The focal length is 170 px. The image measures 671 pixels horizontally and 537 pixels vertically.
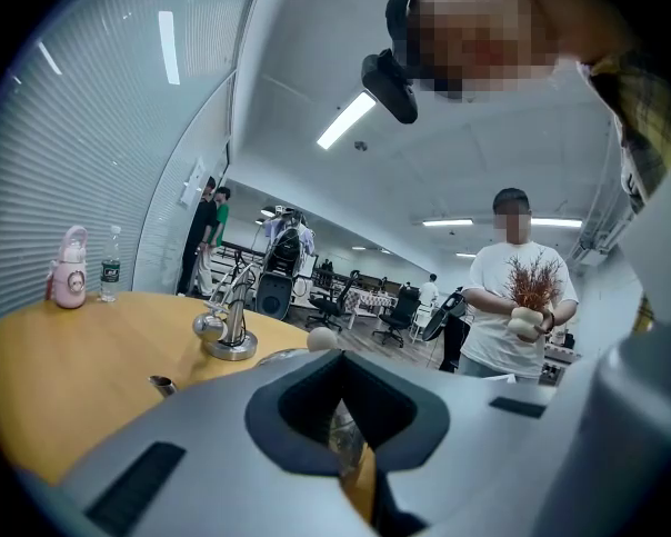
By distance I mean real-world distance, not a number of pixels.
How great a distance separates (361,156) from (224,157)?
2.73 m

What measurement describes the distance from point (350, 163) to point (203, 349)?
4359mm

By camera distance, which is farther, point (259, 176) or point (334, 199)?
point (334, 199)

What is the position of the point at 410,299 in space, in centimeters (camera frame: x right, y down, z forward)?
(157.9, 65.6, 330.7)

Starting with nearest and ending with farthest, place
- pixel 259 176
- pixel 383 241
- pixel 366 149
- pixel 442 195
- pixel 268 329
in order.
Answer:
pixel 268 329 → pixel 366 149 → pixel 259 176 → pixel 442 195 → pixel 383 241

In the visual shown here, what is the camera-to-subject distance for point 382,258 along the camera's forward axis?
17.642 feet

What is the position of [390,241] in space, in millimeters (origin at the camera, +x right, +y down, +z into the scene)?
(1721, -844, 5064)

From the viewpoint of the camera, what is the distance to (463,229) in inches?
171.32

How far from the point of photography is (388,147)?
9.435 feet

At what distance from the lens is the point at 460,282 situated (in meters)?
4.79

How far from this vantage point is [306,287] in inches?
105.83

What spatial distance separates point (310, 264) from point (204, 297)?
195.7cm

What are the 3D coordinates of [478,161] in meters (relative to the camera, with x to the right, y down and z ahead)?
(2.660, -2.031, 2.240)

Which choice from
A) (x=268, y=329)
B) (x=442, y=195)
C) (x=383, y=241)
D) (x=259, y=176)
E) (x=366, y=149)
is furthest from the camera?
(x=383, y=241)

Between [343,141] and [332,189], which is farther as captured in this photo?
[332,189]

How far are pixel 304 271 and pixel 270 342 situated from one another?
2.33 metres

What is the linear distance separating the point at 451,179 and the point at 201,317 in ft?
14.50

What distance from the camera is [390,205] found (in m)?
4.83

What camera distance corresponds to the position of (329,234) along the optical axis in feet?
18.87

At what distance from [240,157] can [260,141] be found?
1.762 ft

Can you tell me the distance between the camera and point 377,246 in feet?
16.21

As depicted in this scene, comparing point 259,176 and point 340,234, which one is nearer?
point 259,176

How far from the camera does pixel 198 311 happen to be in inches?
20.66
